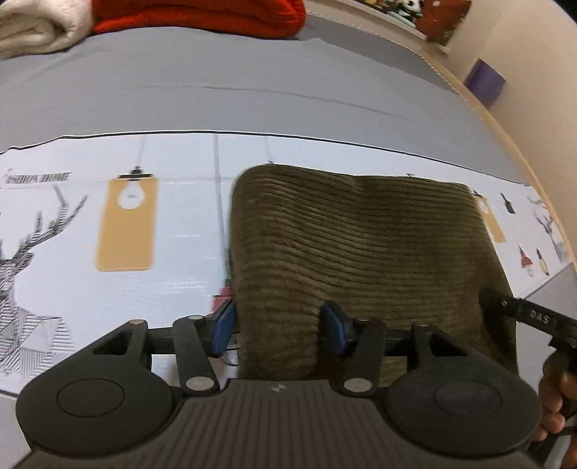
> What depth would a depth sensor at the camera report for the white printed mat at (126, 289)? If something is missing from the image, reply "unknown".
Approximately 21.0 cm.
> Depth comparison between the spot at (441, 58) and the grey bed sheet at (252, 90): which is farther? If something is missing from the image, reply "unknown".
The spot at (441, 58).
